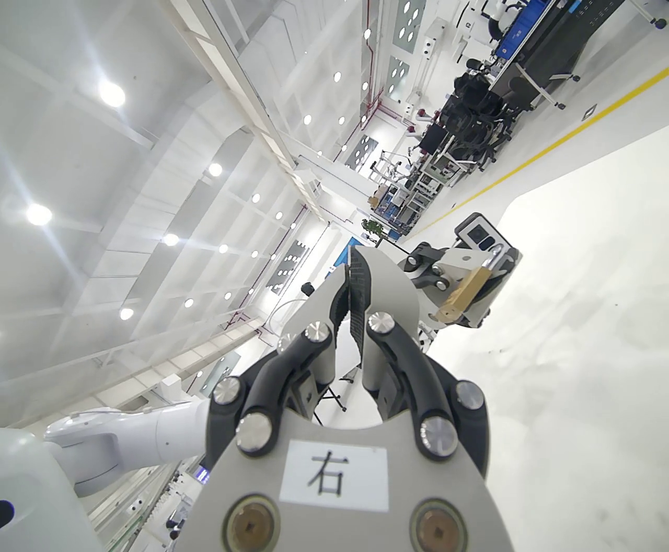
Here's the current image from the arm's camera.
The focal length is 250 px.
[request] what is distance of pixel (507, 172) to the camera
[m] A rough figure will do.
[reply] 2.8 meters
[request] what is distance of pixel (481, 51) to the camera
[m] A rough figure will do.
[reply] 3.6 meters
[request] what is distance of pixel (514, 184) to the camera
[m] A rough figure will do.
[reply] 2.5 meters
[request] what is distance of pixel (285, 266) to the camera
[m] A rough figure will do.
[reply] 6.6 meters
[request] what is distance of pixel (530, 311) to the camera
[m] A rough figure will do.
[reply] 0.3 meters
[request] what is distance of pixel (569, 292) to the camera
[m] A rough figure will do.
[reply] 0.3 meters
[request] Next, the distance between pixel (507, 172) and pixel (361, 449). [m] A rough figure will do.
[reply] 3.6 meters
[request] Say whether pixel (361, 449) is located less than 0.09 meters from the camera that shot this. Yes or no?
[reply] Yes
